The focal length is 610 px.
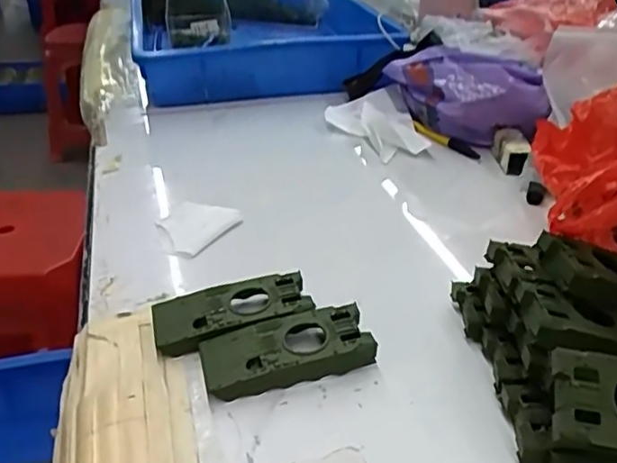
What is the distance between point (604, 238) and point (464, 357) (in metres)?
0.15

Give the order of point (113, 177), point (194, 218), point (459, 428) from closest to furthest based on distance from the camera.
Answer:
point (459, 428) → point (194, 218) → point (113, 177)

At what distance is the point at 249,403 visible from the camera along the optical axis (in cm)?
36.8

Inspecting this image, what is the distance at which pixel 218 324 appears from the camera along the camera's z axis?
405mm

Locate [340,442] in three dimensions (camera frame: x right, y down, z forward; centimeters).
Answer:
(1.8, 11.7, 34.0)

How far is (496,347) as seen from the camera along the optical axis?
0.38 meters

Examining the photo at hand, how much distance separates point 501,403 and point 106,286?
11.46 inches

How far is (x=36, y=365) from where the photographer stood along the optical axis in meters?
0.62

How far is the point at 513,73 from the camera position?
2.090 ft

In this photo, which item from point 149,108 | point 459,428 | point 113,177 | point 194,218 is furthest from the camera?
point 149,108

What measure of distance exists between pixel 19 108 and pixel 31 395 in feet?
6.90

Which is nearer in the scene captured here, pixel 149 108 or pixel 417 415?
pixel 417 415

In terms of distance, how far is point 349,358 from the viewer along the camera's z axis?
379mm

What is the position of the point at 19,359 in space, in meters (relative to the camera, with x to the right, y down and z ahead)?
(-0.285, 0.127, 0.621)

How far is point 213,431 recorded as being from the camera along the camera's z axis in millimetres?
351

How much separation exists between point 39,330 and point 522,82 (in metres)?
0.80

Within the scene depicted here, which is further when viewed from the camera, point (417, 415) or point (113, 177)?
point (113, 177)

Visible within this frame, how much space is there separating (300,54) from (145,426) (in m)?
0.56

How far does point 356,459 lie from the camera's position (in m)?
0.33

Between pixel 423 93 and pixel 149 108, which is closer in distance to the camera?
pixel 423 93

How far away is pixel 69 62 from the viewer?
2.08 metres

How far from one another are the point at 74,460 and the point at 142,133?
498 millimetres

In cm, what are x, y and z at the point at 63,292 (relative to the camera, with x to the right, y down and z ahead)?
(-37.1, 9.2, 95.0)
